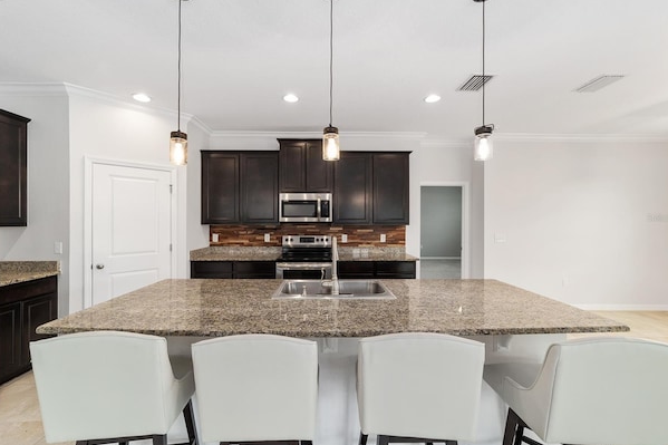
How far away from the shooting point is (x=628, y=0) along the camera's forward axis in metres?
1.87

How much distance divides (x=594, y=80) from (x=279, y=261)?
12.1 ft

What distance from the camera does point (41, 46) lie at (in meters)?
2.38

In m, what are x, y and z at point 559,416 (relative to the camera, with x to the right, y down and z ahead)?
(0.85, 0.73, 1.29)

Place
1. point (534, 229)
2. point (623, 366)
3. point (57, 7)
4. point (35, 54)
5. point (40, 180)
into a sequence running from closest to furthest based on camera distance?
point (623, 366) → point (57, 7) → point (35, 54) → point (40, 180) → point (534, 229)

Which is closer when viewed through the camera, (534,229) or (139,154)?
(139,154)

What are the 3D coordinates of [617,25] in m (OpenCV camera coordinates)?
(1.78, -1.24, 2.10)

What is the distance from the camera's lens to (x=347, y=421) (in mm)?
1879

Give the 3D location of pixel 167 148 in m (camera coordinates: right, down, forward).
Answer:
(-1.90, -0.84, 3.79)

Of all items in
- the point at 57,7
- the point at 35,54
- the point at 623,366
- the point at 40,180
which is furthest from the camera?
the point at 40,180

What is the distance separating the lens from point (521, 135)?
16.3 ft

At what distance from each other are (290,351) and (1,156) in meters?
3.39

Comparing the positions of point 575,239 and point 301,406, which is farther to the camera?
point 575,239

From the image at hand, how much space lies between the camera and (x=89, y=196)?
320 cm

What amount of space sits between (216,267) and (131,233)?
1.06 metres

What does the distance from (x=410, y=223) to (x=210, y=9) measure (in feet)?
12.0

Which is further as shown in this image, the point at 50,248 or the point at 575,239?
the point at 575,239

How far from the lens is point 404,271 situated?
167 inches

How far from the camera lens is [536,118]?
4.16 meters

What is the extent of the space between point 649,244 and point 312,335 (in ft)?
19.9

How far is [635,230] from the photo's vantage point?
509cm

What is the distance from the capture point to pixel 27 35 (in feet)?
7.34

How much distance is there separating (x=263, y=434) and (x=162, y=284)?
1.53 metres
